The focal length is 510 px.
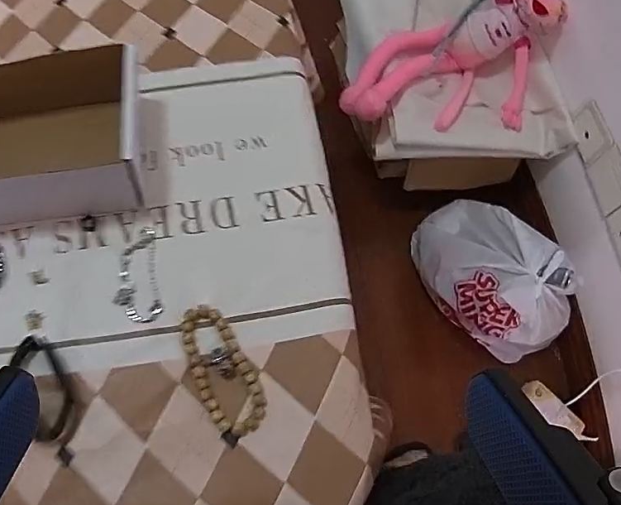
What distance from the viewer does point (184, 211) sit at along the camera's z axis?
0.398m

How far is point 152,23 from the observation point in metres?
0.474

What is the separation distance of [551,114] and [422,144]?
0.857 feet

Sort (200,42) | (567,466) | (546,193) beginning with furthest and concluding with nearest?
(546,193), (200,42), (567,466)

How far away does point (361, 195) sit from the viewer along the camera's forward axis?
947mm

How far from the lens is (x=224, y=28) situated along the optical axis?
0.483 metres

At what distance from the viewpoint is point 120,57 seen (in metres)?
0.385

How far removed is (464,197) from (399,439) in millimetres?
458

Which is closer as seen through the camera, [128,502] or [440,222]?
[128,502]

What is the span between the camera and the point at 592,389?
31.09 inches

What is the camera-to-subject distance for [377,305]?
87.2 cm

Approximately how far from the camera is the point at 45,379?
32.9 cm

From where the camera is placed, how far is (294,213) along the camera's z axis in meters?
0.411

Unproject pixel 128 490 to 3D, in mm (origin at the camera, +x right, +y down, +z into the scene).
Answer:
(-121, 167, 311)

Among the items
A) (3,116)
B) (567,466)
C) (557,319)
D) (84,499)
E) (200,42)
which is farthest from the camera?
(557,319)

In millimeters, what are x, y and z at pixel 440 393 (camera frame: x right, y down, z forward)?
(224, 239, 827)

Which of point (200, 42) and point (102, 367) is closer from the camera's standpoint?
point (102, 367)

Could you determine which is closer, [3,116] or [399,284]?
[3,116]

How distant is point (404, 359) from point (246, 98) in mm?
551

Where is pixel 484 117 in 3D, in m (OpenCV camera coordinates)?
(0.298, -0.223, 0.809)

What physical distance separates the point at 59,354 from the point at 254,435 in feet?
0.506

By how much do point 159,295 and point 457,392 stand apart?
627mm

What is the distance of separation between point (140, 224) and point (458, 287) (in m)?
0.520
